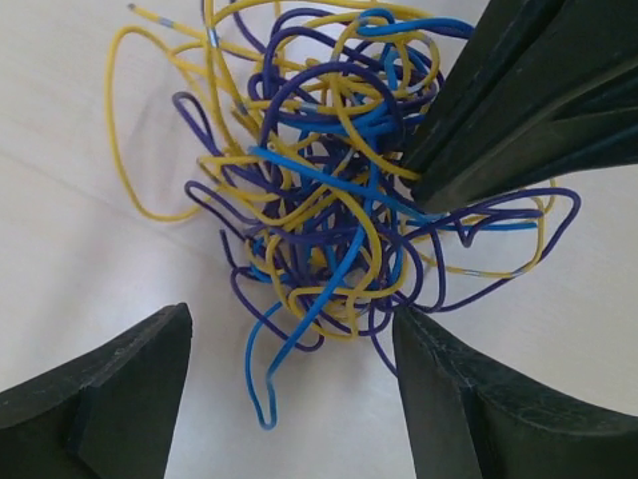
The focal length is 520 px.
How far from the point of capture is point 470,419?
3.19 inches

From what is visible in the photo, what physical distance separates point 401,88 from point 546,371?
0.135 m

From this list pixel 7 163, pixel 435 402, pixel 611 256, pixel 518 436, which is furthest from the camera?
pixel 611 256

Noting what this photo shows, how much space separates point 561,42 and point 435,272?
0.430 feet

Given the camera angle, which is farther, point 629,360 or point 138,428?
point 629,360

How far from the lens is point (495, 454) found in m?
0.071

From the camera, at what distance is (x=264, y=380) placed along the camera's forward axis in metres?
0.193

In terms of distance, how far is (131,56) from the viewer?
18.8 cm

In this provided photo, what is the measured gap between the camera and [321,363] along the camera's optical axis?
0.195 m

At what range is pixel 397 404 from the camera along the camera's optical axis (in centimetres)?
19.7

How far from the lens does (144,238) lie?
0.189 metres

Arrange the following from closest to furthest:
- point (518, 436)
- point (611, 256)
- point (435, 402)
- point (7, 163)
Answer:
point (518, 436) → point (435, 402) → point (7, 163) → point (611, 256)

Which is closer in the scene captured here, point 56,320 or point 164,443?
point 164,443

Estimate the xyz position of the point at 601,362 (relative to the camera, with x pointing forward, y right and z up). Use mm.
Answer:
(205, 111, -48)

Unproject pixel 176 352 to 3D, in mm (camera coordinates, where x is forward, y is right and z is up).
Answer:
(135, -37, -30)

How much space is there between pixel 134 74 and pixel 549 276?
0.568ft

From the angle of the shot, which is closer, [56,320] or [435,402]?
[435,402]

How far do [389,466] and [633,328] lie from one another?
0.363 feet

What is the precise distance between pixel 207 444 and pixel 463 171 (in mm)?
146

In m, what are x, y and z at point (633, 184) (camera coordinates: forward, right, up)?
(0.206, 0.123, 0.021)

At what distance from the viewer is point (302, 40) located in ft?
0.639

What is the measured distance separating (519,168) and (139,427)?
92mm

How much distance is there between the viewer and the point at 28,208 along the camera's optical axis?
18.5 cm
